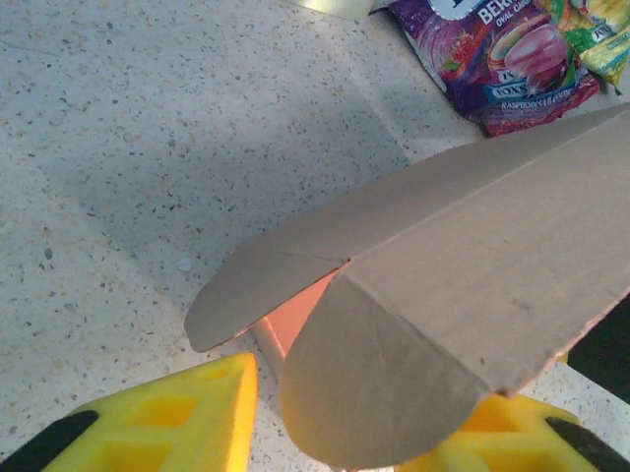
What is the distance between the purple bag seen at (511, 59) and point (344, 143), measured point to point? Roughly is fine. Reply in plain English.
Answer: The real-world distance between the purple bag seen at (511, 59) and point (344, 143) is approximately 148 mm.
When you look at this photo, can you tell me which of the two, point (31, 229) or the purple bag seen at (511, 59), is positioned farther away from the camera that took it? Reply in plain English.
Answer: For point (31, 229) versus the purple bag seen at (511, 59), the deeper object is the purple bag seen at (511, 59).
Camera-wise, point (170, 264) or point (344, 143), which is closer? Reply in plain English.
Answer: In this photo, of point (170, 264) and point (344, 143), the one closer to the camera is point (170, 264).
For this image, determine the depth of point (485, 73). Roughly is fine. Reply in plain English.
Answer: The distance from the camera to point (485, 73) comes out to 286 mm.
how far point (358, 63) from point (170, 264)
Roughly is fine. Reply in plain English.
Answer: Point (358, 63) and point (170, 264) are 193 mm apart.
